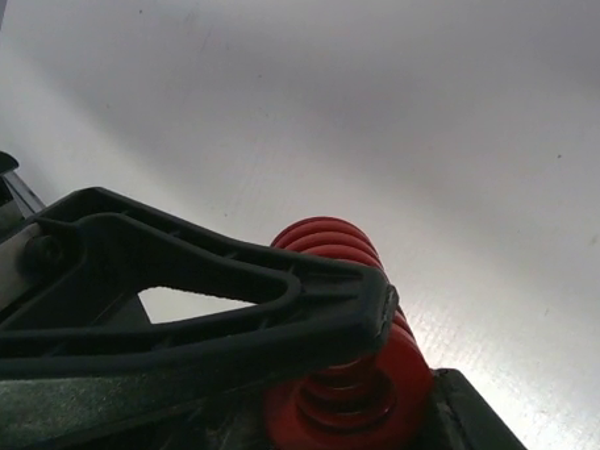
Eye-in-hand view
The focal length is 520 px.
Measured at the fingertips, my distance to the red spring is 0.5in.
